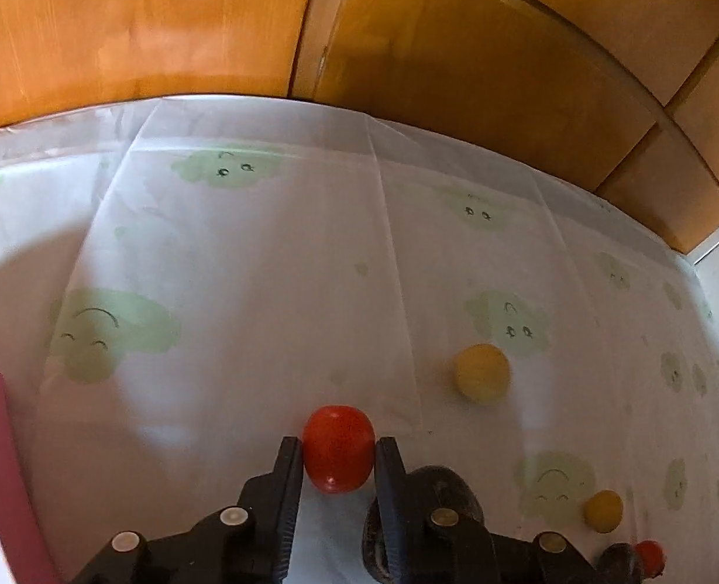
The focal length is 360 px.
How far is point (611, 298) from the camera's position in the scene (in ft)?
0.863

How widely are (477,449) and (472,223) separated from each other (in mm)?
151

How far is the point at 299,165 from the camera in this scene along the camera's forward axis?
0.697 feet

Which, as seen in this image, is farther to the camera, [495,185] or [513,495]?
[495,185]

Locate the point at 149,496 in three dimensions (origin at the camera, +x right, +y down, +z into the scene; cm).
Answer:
(-7.4, 6.9, 9.4)

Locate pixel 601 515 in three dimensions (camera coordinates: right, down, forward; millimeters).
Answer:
(134, 111, 132)

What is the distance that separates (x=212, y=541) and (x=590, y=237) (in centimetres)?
37.9

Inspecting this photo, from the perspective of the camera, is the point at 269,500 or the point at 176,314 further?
the point at 176,314

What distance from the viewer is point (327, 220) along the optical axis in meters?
0.192

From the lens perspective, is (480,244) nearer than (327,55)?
Yes

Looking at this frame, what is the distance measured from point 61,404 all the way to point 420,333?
164 mm

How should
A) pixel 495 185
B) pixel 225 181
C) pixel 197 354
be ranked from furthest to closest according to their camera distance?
pixel 495 185, pixel 225 181, pixel 197 354

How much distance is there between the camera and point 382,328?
0.541ft

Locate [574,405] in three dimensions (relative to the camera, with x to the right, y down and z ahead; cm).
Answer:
(13.2, 6.3, 18.2)

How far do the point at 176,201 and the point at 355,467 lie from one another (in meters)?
0.157

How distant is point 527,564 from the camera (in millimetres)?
56

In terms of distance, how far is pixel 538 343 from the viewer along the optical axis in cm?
19.7

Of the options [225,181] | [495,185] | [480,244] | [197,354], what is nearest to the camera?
[197,354]

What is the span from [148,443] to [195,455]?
1.8 centimetres

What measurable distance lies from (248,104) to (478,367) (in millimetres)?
242

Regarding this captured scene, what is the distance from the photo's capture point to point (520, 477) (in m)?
0.145

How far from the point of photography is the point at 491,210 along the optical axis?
0.255 metres

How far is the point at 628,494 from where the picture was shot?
161 mm
